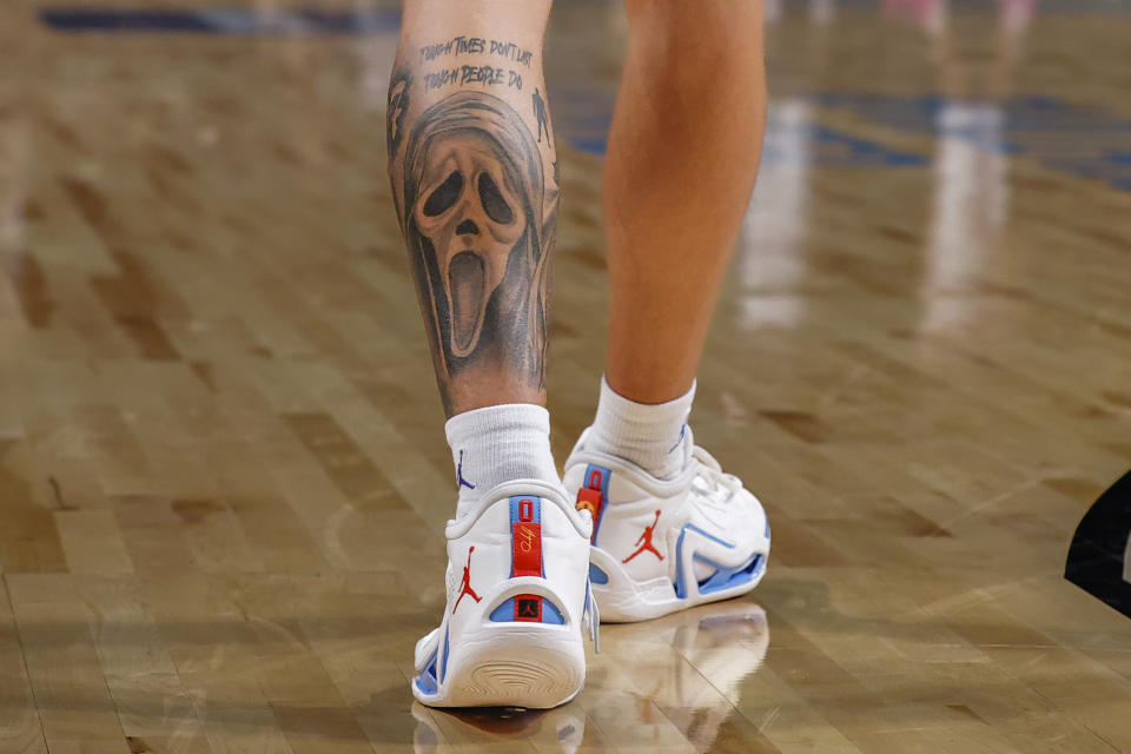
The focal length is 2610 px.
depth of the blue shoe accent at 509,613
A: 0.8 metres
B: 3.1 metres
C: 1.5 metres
C
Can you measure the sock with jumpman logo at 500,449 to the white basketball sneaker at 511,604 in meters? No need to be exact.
0.1 metres
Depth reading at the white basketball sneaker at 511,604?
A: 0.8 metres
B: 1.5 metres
B
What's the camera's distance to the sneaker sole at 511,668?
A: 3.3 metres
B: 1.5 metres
B
